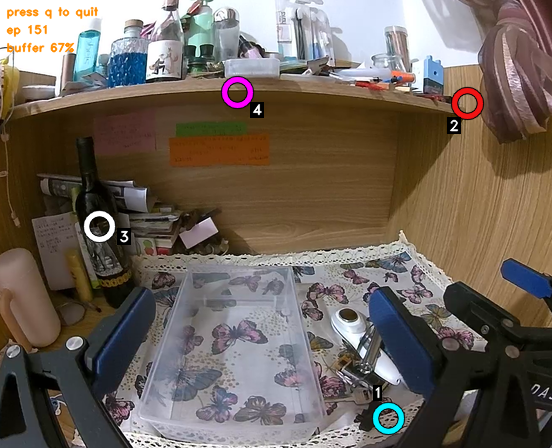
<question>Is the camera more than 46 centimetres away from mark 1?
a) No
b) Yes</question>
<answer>a) No</answer>
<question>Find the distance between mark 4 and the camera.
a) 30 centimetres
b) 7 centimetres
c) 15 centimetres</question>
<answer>a) 30 centimetres</answer>
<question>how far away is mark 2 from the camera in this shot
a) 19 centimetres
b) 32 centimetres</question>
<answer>b) 32 centimetres</answer>
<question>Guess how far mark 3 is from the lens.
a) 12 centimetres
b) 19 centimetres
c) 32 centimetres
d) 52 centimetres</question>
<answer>c) 32 centimetres</answer>
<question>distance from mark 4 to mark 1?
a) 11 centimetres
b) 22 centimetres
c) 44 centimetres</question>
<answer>c) 44 centimetres</answer>
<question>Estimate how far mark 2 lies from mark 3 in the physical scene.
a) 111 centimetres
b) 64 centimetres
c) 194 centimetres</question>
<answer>b) 64 centimetres</answer>
